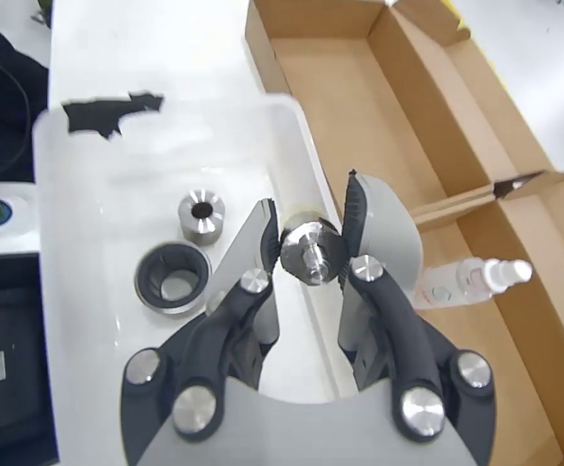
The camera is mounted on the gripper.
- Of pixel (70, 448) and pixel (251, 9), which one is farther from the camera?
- Pixel (251, 9)
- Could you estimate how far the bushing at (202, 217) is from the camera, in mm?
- 273 millimetres
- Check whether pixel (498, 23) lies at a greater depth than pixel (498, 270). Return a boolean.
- True
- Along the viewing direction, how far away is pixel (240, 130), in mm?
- 291 millimetres
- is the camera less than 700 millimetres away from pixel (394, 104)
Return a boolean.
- True
